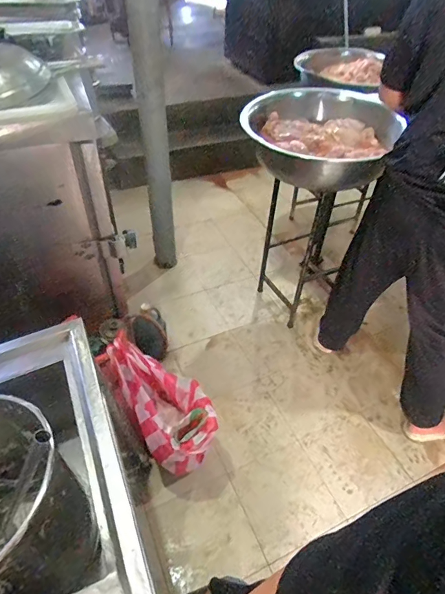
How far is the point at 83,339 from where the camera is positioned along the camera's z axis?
2.470ft

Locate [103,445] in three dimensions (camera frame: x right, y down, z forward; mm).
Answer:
(-190, 237, 614)

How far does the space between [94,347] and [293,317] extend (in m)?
1.003

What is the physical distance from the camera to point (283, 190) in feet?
7.979

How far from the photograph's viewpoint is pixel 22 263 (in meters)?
1.037

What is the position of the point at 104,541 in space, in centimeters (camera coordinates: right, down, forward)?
(-16.5, 34.3, 54.0)

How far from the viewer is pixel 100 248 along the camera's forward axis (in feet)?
3.471

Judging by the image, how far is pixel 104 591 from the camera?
501 mm

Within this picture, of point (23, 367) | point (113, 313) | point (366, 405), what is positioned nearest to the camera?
point (23, 367)

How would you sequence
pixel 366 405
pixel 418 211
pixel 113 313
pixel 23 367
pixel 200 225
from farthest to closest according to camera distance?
pixel 200 225, pixel 366 405, pixel 113 313, pixel 418 211, pixel 23 367

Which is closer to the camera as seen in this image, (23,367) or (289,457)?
(23,367)

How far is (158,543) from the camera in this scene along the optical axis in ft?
3.926

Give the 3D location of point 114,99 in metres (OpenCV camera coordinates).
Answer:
(-0.622, -1.131, 2.211)

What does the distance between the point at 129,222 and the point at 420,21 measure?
1.502 m

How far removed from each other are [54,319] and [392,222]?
3.495 feet

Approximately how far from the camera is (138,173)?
5.733ft

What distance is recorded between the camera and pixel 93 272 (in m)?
1.107

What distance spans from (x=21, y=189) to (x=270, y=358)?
3.820ft

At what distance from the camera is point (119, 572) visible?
513 millimetres

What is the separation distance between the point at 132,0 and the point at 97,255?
0.891 meters

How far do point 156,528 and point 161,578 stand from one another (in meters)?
0.130

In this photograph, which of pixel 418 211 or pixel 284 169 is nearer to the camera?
pixel 418 211

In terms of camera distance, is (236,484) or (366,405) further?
(366,405)
